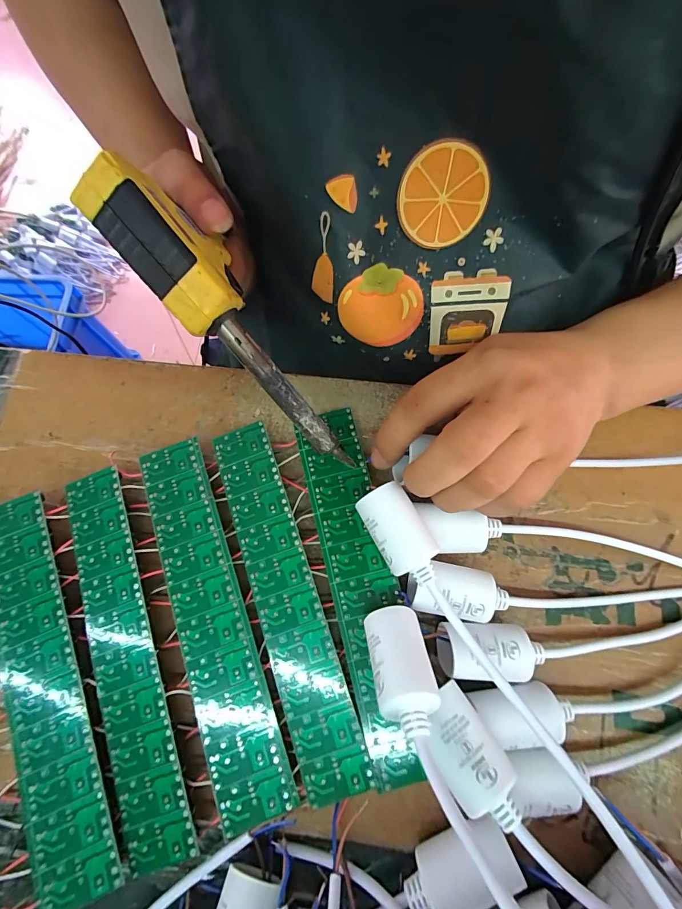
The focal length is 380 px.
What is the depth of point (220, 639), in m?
0.21
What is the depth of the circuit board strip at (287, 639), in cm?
21.3
